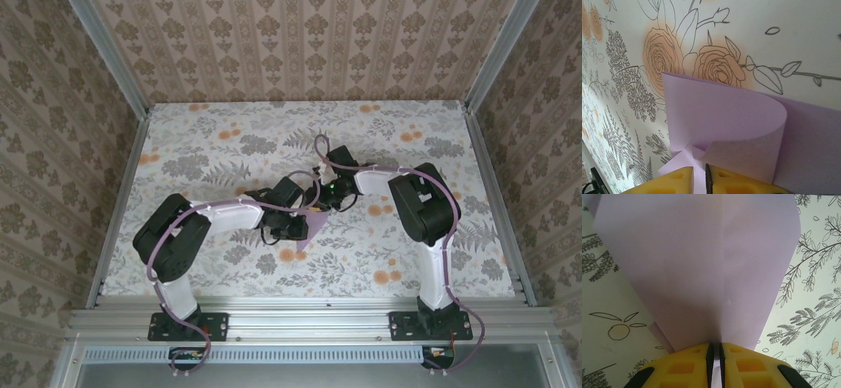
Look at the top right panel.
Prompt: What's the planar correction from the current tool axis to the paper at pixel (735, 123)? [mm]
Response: The sideways and vertical offset from the gripper's axis to the paper at pixel (735, 123) is 13 mm right and 34 mm up.

